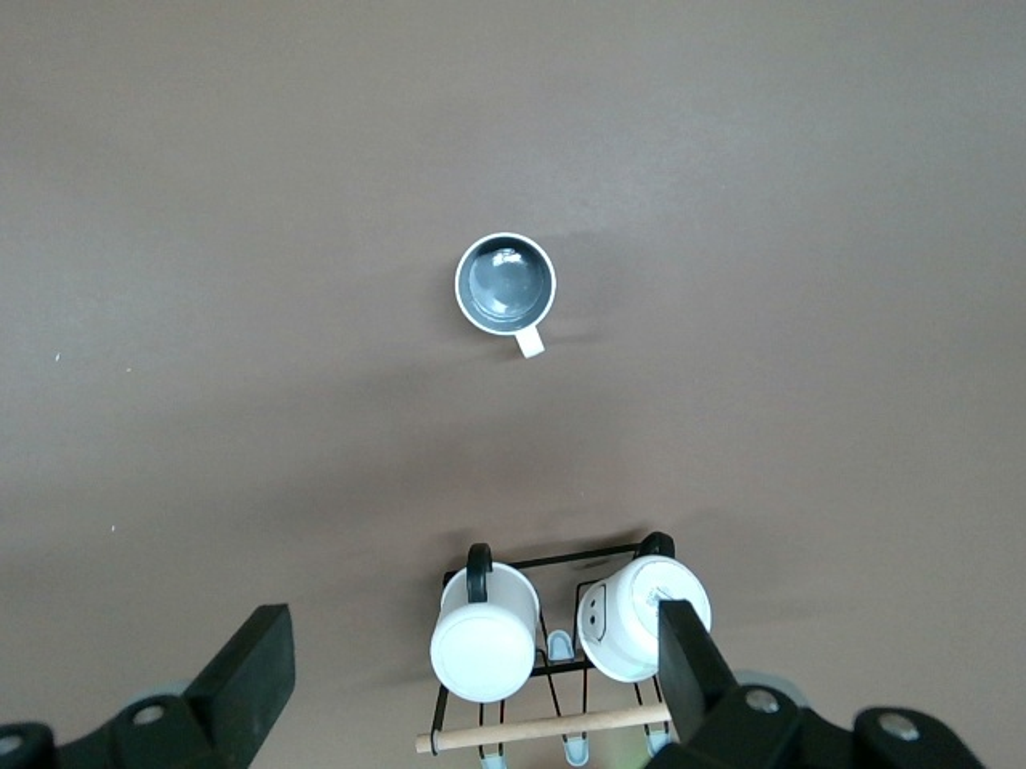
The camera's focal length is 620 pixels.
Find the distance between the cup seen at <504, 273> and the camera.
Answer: Around 22.3in.
